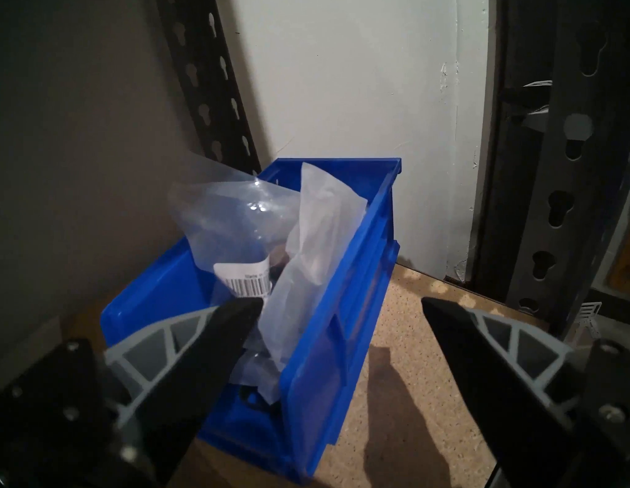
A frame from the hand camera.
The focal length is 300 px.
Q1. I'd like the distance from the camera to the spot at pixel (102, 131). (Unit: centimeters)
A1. 23.8 cm

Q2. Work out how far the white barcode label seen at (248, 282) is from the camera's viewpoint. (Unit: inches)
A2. 5.4 in

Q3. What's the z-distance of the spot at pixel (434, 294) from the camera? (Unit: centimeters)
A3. 20.1 cm

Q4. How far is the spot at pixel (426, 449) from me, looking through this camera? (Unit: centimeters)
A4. 12.9 cm

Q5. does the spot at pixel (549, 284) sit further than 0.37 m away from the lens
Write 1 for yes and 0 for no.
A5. 0

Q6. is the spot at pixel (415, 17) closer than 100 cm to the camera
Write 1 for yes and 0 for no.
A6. 1

